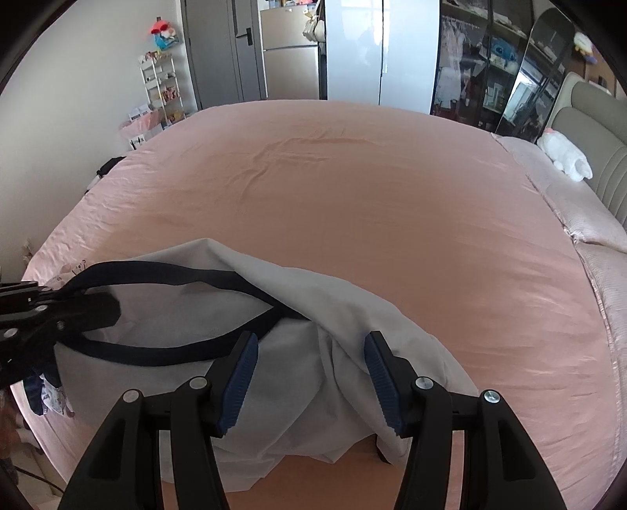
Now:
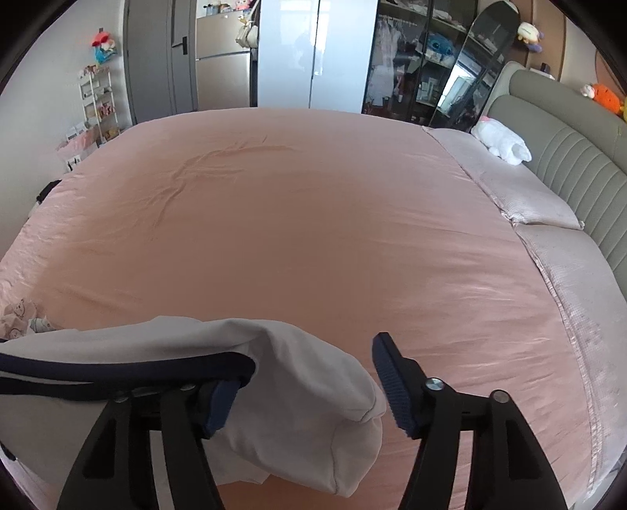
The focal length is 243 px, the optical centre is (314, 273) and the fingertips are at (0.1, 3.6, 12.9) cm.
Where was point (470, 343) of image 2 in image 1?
[531, 349]
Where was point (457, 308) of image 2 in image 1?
[522, 314]
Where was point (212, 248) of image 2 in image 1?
[299, 229]
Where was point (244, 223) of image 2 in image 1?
[331, 208]
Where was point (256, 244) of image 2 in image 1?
[343, 229]
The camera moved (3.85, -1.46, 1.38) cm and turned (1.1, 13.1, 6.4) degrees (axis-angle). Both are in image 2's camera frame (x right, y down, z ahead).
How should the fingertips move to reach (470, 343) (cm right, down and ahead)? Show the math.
Same point in image 1: (531, 349)
Lens distortion: too large to triangulate
Depth ≈ 24.9 cm
Right of the camera ≈ 19.7 cm
Down from the camera ≈ 8.8 cm
From the fingertips = (right, down, depth) - fingertips = (19.7, 8.8, 24.9) - (0.1, 3.6, 12.9) = (19.6, 5.2, 12.0) cm
Would the fingertips close on that exact spot? no
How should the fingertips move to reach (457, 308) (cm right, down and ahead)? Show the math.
Same point in image 1: (522, 314)
Lens distortion: too large to triangulate
Depth ≈ 28.2 cm
Right of the camera ≈ 19.2 cm
Down from the camera ≈ 4.7 cm
From the fingertips = (right, down, depth) - fingertips = (19.2, 4.7, 28.2) - (0.1, 3.6, 12.9) = (19.1, 1.1, 15.3) cm
Would the fingertips close on that exact spot? no
